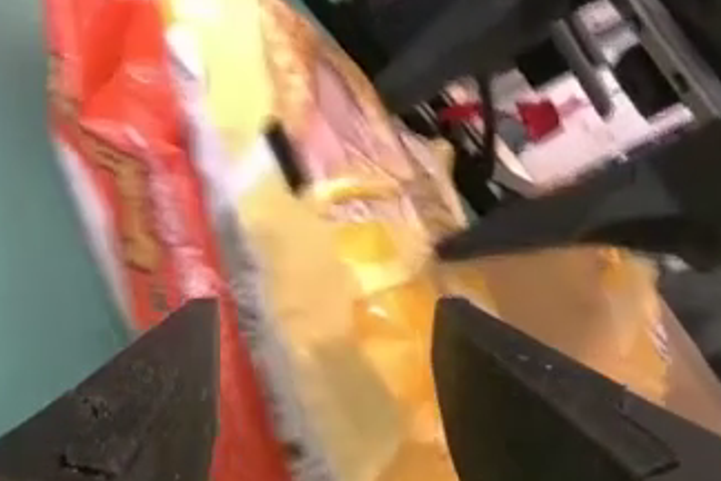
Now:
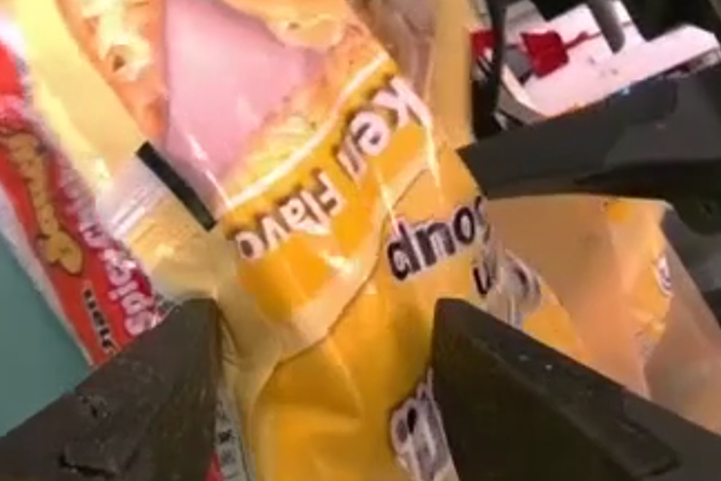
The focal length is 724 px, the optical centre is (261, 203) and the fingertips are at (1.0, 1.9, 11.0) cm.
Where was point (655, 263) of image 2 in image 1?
[652, 329]
